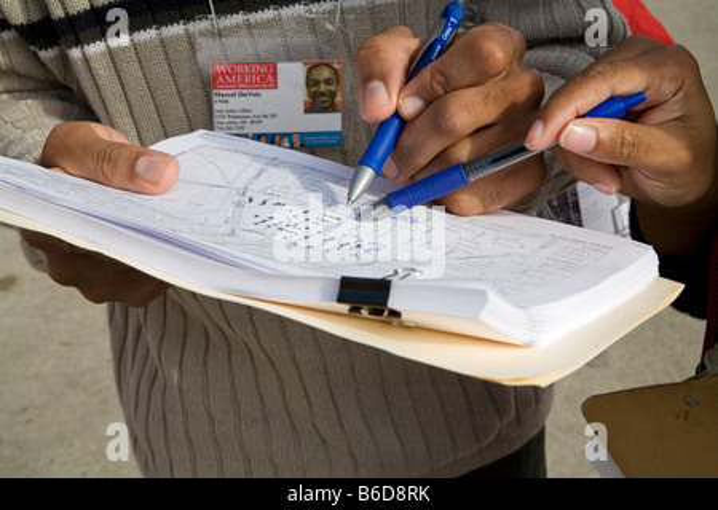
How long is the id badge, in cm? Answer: 8.0 centimeters
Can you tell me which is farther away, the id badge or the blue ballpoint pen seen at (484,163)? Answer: the id badge
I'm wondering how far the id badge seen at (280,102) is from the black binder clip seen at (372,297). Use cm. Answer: 23.7 centimeters
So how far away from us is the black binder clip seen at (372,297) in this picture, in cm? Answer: 51.8 centimeters
